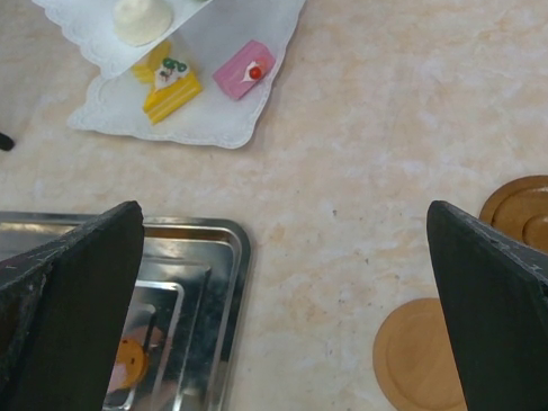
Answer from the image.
Is the gripper's right side, from the camera's view, the side facing the pink pastry at (x=249, y=66)? no
Is the strip of image to the left of the yellow pastry at (x=176, y=89) narrower than the strip to its right? yes
Suppose the yellow pastry at (x=176, y=89) gets bumped leftward in the photo. Does that move it toward the centre? no
